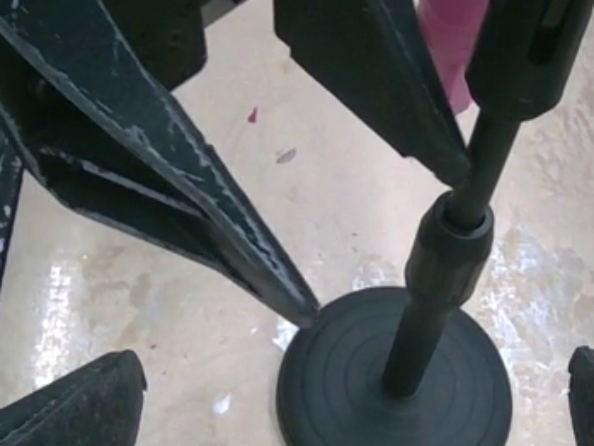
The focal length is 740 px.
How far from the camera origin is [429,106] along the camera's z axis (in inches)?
7.40

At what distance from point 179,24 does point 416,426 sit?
20.4 centimetres

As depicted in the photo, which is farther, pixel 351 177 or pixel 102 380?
pixel 351 177

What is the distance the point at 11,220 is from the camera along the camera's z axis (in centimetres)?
39.2

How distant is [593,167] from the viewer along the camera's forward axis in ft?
1.410

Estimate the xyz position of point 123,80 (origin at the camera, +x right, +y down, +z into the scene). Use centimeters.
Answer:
(-3.3, -2.7, 15.0)

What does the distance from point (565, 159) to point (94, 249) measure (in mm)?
272

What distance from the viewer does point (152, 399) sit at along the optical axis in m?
0.340

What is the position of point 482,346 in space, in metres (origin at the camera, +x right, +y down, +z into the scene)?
(0.090, 0.060, 0.348)

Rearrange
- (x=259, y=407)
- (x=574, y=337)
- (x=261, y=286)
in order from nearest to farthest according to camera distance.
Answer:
(x=261, y=286) → (x=259, y=407) → (x=574, y=337)

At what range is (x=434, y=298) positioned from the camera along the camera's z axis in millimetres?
246

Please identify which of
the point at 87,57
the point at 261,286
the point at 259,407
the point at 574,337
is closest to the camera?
the point at 87,57

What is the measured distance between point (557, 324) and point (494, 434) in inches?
3.11

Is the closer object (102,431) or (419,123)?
(102,431)

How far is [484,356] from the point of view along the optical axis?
1.127 ft

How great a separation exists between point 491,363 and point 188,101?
23.1cm

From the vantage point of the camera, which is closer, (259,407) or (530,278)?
(259,407)

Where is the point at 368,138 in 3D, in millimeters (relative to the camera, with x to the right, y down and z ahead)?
(43, -49, 435)

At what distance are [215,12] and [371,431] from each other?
191 mm

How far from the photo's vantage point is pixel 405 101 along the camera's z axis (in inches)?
7.50

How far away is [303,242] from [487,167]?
20.6 centimetres

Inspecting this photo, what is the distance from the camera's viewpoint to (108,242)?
15.26 inches

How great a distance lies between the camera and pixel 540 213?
0.408 meters
